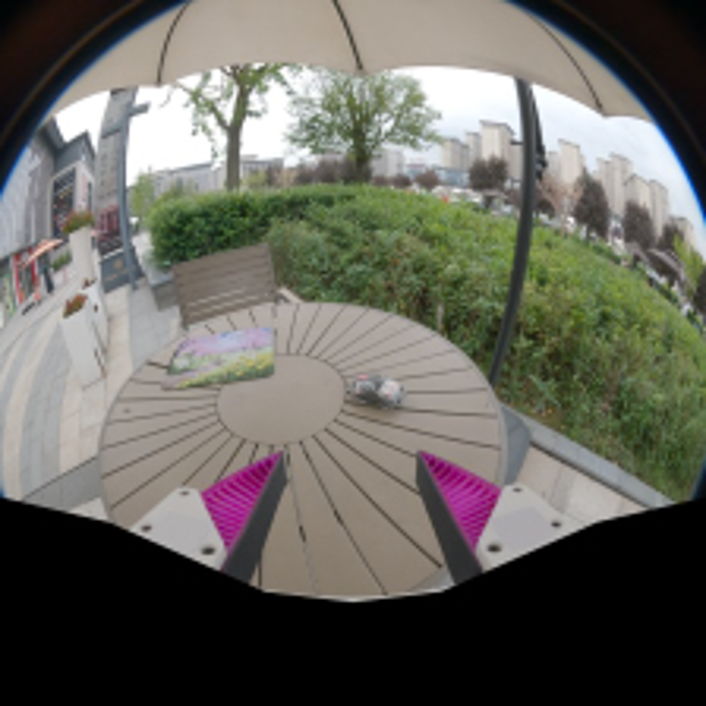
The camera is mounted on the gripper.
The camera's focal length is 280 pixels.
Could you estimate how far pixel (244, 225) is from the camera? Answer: 330 centimetres
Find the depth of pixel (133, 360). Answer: 188 centimetres
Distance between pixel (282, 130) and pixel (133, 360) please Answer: 558 centimetres
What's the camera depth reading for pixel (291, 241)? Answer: 275 centimetres
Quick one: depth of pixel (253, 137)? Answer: 412 centimetres
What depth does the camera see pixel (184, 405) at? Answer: 46 centimetres
